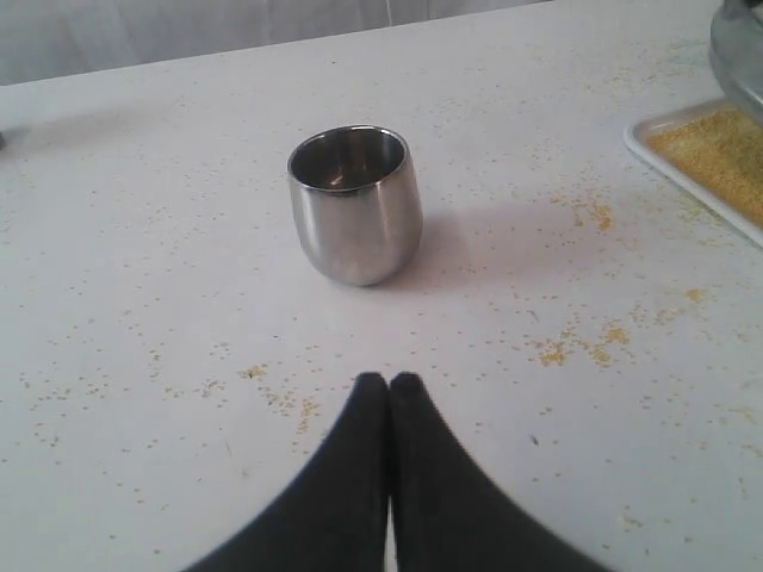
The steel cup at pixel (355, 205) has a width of 7.3 centimeters.
